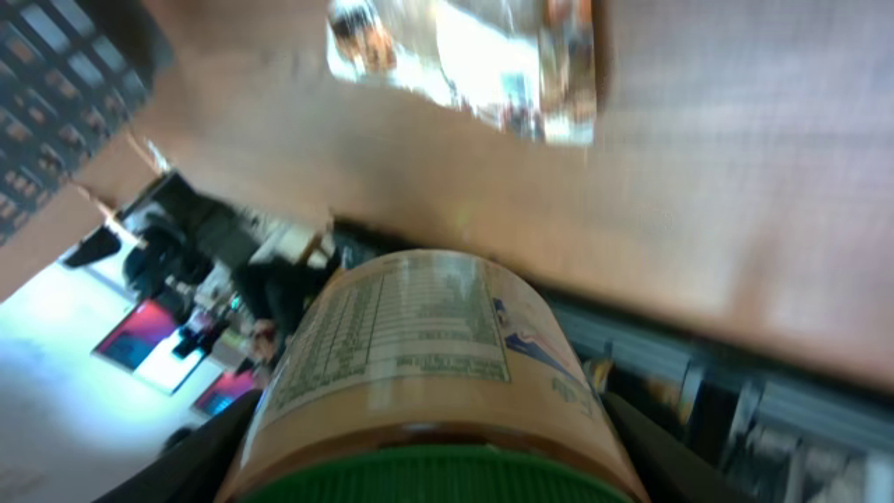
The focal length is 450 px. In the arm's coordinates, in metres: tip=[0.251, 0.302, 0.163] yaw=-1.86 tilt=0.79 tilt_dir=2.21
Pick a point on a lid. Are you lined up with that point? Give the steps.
Lid: at (433, 474)
Where the gripper would land if lowered vertically: (678, 7)
Offset right in the image ≈ 0.006 m, after correcting for the viewing angle (in raw pixels, the point is left of the landing spot)
Offset up in the image ≈ 0.036 m, after correcting for the viewing angle (in raw pixels, the point is below the landing spot)
Image right, in the arm's axes = (cos(yaw), sin(yaw)) = (cos(-1.86), sin(-1.86)) = (-0.285, -0.958)
Image up, in the arm's axes = (-sin(yaw), cos(yaw)) = (0.958, -0.285)
Move = offset right × image right + offset up × image up = 0.006 × (-0.285, -0.958) + 0.036 × (0.958, -0.285) = (0.033, -0.016) m
New position = tip + move = (0.251, 0.302) + (0.033, -0.016) = (0.284, 0.286) m
Length of the move = √(0.033² + (-0.016)²) = 0.037 m
Lined up (within 0.02 m)? 0.037 ≥ 0.02, so no
